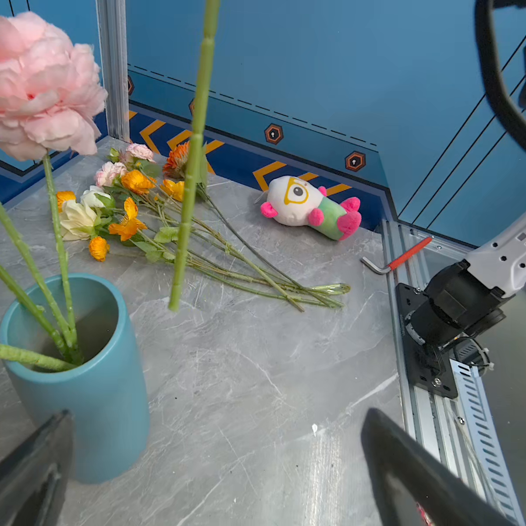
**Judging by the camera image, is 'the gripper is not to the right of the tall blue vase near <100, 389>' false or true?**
false

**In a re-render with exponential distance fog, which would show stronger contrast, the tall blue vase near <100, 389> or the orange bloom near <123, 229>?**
the tall blue vase

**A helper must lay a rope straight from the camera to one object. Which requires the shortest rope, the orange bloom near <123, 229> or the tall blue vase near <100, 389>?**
the tall blue vase

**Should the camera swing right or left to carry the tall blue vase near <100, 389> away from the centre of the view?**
right

